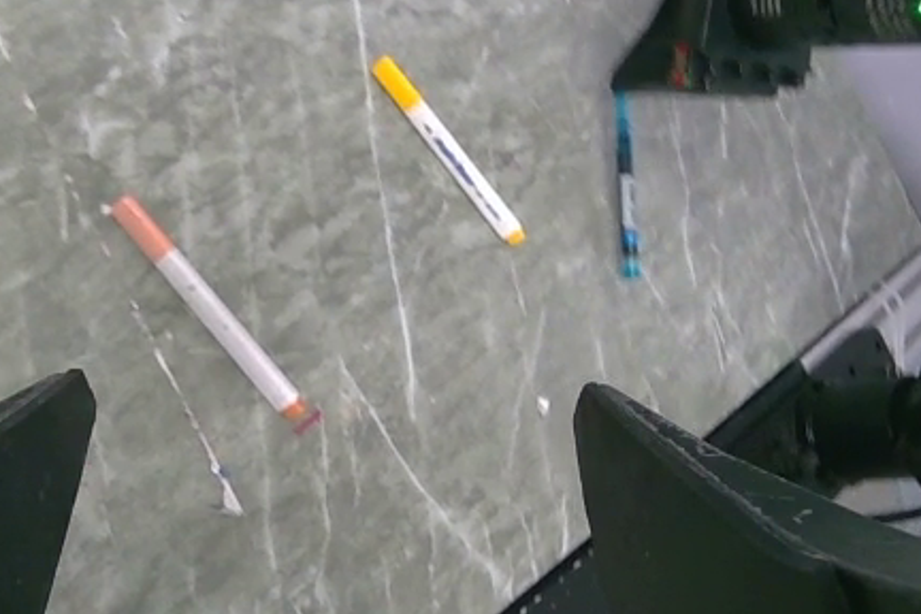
<question>After turning the picture upside down, would the white pen at (391, 75) end up nearer the top edge than the pink-ended pen at (143, 231)? Format: JSON</question>
<answer>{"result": "no"}</answer>
<question>With x increasing rightward, is the step dx from the blue pen at (632, 271) to the image centre positive? Format: JSON</question>
<answer>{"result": "no"}</answer>
<question>A lid slides in horizontally and hides the blue pen at (632, 271) only after hiding the white pen at (391, 75). From which side of the image does it enter: right or left? Format: JSON</question>
<answer>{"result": "left"}</answer>
<question>Suppose the picture is rotated 180 degrees. Which side of the gripper would the pink-ended pen at (143, 231) then be on, right or left? Format: JSON</question>
<answer>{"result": "right"}</answer>
<question>Suppose the white pen at (391, 75) leans over sideways onto the pink-ended pen at (143, 231). Which side of the white pen at (391, 75) should be propped, left or right, camera's view? Format: JSON</question>
<answer>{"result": "left"}</answer>
<question>Zoomed in at the top of this image and scrolling down, which of the blue pen at (632, 271) or the white pen at (391, 75) comes into view first? Format: JSON</question>
<answer>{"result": "the white pen"}</answer>
